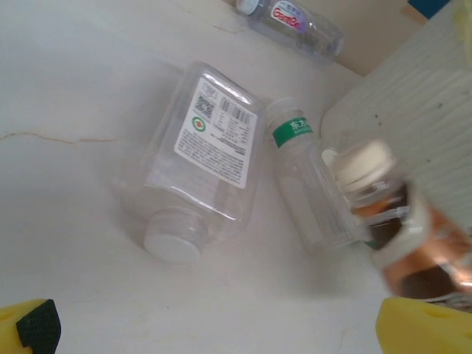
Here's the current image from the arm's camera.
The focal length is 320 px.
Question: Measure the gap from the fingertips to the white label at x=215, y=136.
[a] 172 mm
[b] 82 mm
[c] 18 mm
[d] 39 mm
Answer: a

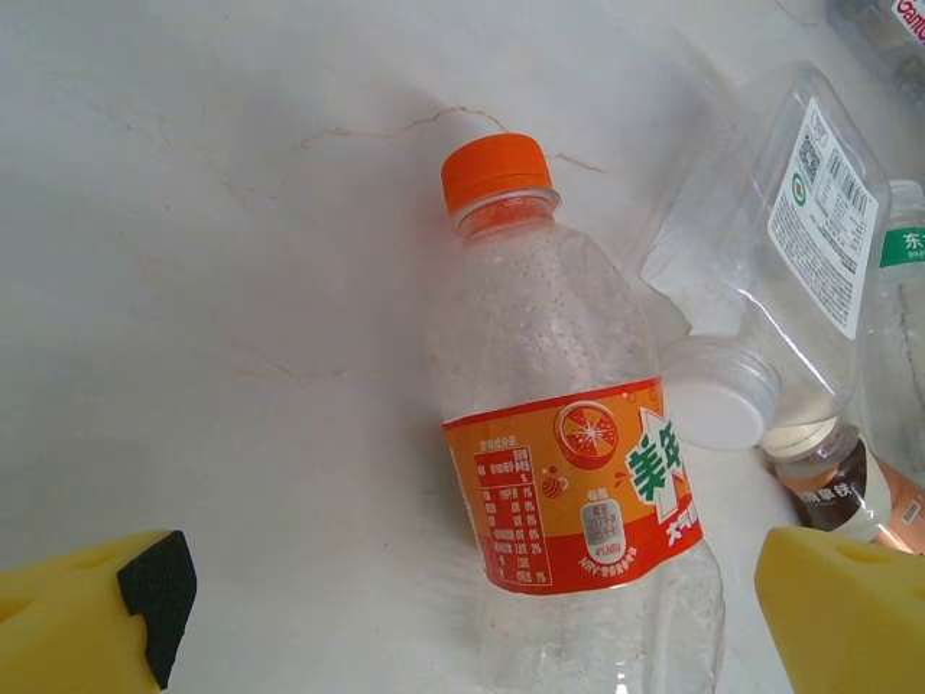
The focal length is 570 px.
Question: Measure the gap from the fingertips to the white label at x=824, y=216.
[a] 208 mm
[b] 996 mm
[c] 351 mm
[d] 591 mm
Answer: a

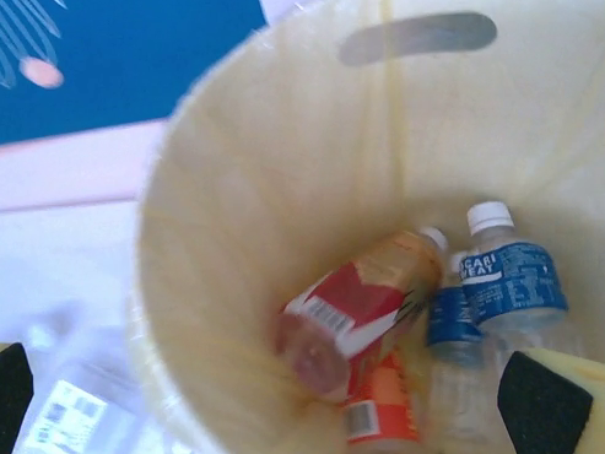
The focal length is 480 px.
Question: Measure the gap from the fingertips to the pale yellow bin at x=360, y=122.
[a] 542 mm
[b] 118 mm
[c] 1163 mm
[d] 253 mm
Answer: d

